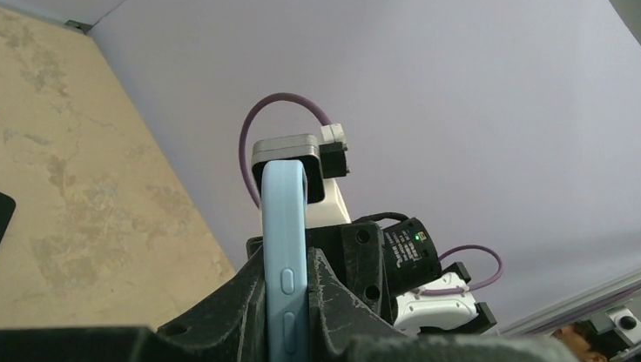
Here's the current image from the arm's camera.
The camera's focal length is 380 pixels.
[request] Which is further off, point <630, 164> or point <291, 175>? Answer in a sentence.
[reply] Point <630, 164> sits farther back.
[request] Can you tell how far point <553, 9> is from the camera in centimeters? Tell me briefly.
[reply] Close to 71 cm.
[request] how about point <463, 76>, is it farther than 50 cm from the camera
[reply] Yes
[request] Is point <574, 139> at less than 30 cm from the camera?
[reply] No
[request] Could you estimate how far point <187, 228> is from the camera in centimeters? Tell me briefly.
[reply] Somewhere near 75 cm.
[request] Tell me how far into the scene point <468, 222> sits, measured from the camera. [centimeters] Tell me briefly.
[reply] About 76 cm from the camera.
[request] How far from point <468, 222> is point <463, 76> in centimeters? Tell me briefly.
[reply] Estimated: 29 cm.
